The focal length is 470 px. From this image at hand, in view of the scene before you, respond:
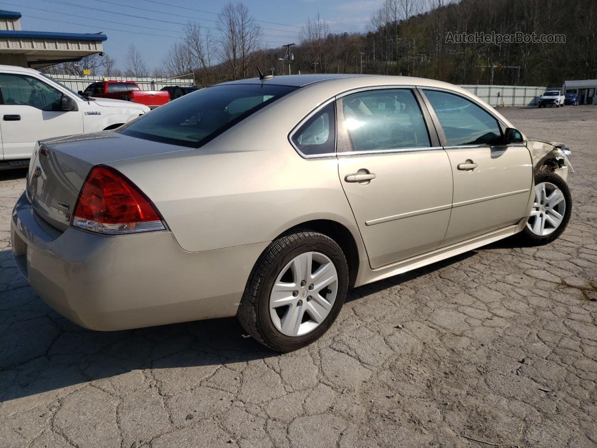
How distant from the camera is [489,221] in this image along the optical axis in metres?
3.80

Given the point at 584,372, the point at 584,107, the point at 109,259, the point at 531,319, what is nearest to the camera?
the point at 109,259

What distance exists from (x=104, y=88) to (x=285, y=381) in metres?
22.7

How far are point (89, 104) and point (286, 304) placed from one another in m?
6.99

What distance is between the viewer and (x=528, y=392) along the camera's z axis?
2369mm

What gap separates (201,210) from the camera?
7.25 feet

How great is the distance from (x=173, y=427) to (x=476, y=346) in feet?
5.86

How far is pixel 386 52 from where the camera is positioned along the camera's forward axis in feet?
229

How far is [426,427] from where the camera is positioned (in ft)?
6.97

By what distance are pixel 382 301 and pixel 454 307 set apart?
20.0 inches

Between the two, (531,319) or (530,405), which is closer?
(530,405)

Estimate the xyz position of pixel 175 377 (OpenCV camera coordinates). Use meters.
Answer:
(-0.66, 0.82, 2.49)

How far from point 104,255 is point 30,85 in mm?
6923

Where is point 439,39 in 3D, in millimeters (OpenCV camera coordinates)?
(21374, -27967, 70875)

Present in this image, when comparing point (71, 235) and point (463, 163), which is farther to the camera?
point (463, 163)

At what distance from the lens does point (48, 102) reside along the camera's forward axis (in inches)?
304

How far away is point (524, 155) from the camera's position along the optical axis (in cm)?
398

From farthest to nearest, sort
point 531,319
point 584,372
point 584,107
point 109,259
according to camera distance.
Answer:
point 584,107 → point 531,319 → point 584,372 → point 109,259

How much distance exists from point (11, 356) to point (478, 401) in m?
2.56

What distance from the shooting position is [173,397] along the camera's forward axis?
7.61ft

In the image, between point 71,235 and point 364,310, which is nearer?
point 71,235

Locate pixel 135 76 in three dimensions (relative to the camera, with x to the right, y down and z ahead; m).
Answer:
(-18.66, -16.90, 53.38)

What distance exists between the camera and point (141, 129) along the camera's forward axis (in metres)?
3.02
